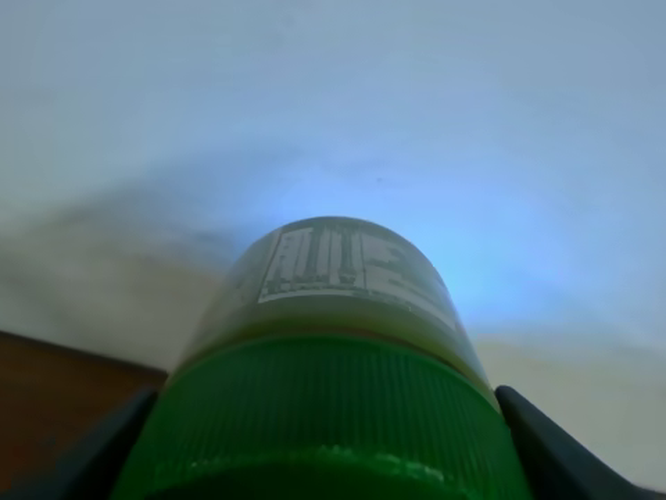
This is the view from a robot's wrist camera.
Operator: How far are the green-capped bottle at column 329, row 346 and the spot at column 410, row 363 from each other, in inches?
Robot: about 0.5in
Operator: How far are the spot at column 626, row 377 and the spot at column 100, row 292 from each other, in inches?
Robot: about 12.3in
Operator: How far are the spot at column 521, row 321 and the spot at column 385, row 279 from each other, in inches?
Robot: about 6.4in
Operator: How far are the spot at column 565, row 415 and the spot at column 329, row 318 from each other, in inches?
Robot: about 10.1in
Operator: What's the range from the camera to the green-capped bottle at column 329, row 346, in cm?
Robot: about 7.0cm
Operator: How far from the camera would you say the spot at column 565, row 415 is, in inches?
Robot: about 10.7in
